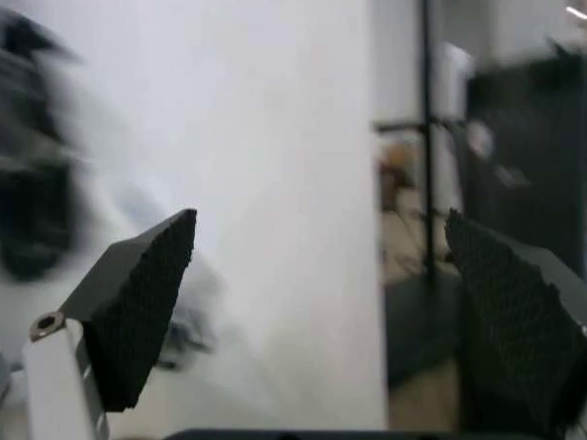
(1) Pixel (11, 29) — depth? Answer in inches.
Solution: Estimated at 7.6 in.
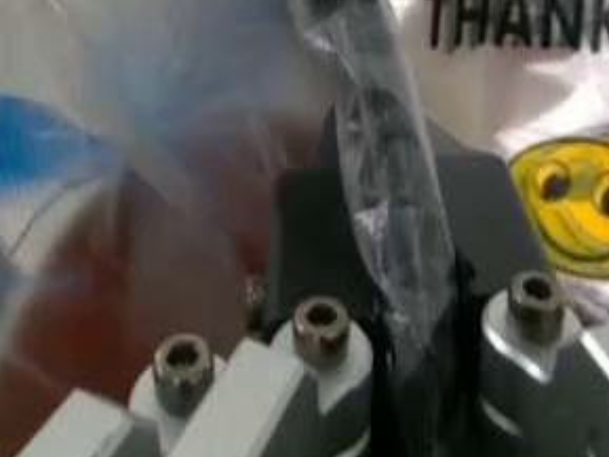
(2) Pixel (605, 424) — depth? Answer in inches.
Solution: Estimated at 3.2 in.
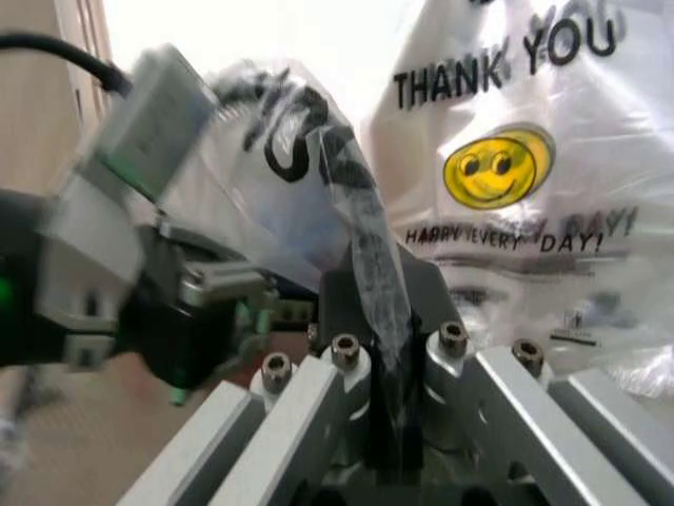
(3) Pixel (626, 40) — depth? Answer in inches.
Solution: Estimated at 11.5 in.
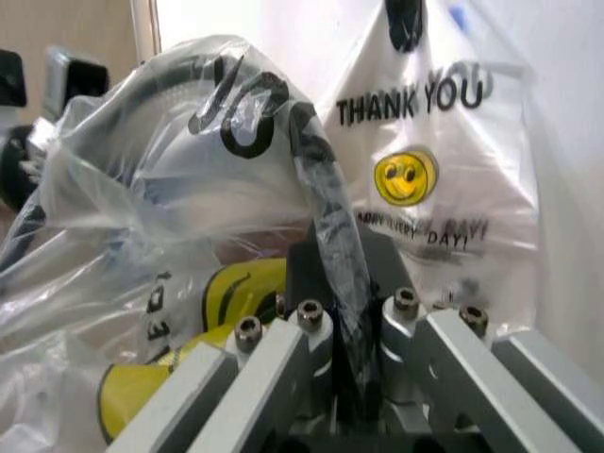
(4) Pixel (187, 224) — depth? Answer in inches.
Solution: Estimated at 6.5 in.
